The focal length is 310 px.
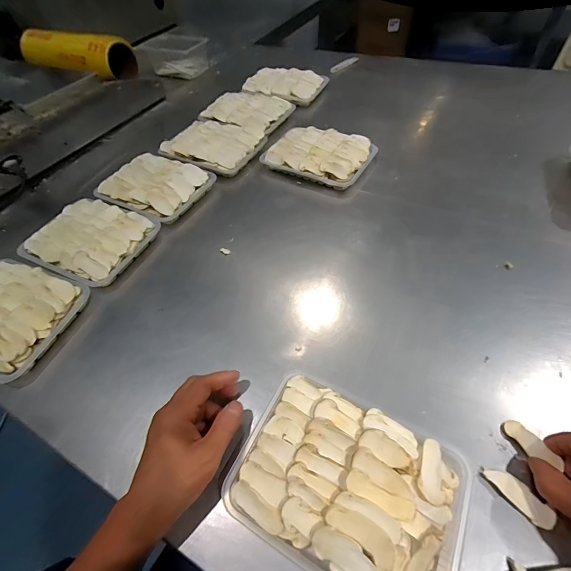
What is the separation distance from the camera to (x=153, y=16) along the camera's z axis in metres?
1.114

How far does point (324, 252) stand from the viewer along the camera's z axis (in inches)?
20.71

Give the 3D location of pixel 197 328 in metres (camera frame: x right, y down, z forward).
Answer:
(-0.110, 0.054, 0.383)

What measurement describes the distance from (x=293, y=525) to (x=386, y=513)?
7.4 cm

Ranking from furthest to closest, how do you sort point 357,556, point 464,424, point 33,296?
point 464,424
point 33,296
point 357,556

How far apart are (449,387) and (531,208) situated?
32.8 cm

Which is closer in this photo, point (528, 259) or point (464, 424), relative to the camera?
point (528, 259)

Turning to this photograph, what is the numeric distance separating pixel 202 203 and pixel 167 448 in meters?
0.392

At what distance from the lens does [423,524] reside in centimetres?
24.4

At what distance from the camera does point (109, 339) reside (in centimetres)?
36.8

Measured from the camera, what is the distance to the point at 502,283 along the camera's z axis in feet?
1.674

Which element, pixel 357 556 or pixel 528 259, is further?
pixel 528 259

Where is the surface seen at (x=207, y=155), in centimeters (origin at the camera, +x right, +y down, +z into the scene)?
(-14.4, -23.9, 56.1)

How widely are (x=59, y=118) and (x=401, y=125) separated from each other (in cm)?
75.7

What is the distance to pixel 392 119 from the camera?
743 millimetres

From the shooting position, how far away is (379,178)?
0.528 m

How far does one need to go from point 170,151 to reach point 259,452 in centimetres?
54.6

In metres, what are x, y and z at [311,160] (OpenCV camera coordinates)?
(0.045, -0.216, 0.526)

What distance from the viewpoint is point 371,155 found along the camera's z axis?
1.761ft

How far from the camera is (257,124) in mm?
615

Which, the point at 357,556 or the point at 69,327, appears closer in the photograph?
the point at 357,556

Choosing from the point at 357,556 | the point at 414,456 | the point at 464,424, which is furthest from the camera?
the point at 464,424

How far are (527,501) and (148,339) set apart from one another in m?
0.398
